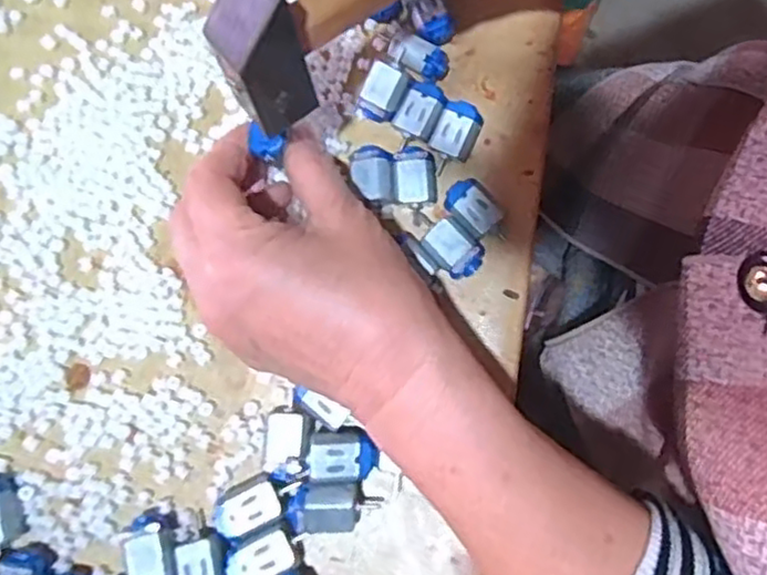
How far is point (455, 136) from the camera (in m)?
0.339
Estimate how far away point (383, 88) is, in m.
0.340
